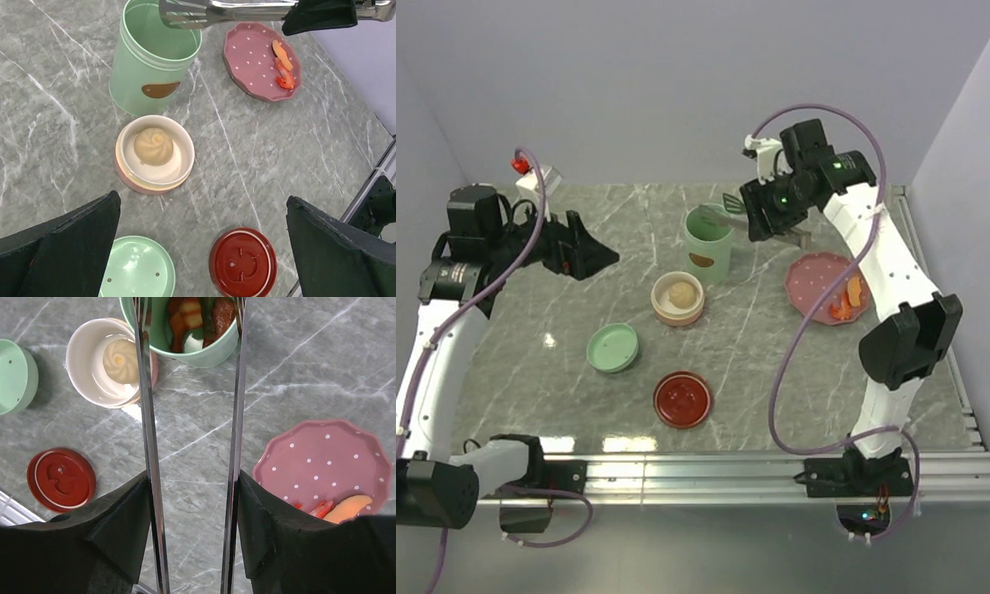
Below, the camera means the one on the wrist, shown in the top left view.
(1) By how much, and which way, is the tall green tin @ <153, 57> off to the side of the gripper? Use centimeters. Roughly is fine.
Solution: 7 centimeters left
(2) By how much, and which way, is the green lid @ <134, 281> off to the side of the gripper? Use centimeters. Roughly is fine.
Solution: 10 centimeters left
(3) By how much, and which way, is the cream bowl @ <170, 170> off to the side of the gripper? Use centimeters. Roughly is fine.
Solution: 6 centimeters left
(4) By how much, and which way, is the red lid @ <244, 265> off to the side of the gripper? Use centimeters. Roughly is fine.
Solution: 5 centimeters right
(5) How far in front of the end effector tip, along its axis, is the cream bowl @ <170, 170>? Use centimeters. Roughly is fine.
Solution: about 20 centimeters
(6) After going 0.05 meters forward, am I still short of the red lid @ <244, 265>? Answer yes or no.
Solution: yes
